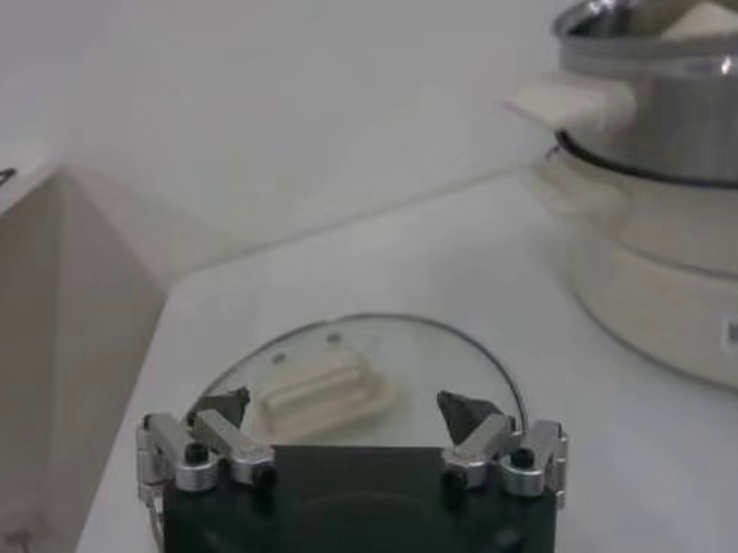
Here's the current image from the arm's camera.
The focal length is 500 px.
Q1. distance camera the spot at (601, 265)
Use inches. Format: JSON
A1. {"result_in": 14.6}

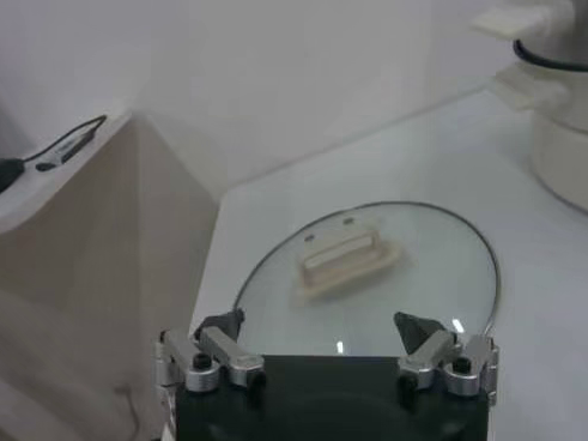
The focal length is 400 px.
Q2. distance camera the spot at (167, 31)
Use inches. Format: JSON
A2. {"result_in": 24.0}

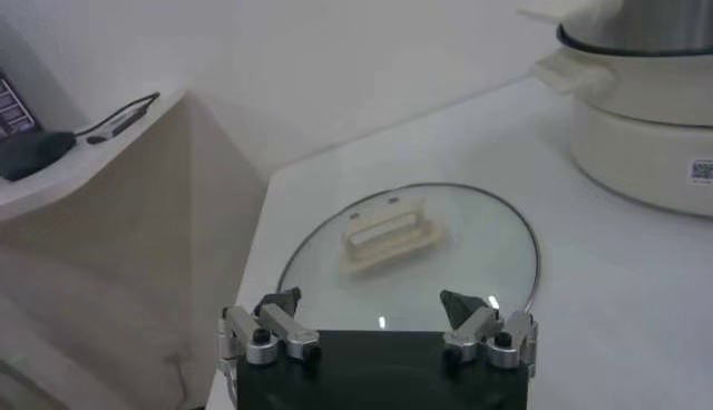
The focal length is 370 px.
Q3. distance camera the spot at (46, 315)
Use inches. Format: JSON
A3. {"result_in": 35.0}

